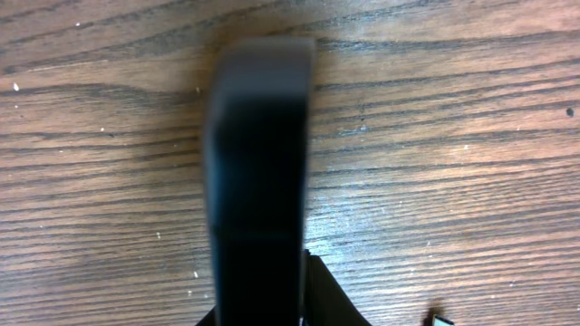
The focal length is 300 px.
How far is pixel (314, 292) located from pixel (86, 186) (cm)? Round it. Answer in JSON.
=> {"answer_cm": 9}
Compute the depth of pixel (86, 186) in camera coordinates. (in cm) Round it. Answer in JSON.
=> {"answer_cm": 10}
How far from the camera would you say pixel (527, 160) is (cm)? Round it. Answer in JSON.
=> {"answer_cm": 10}
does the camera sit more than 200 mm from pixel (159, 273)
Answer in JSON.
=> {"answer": false}
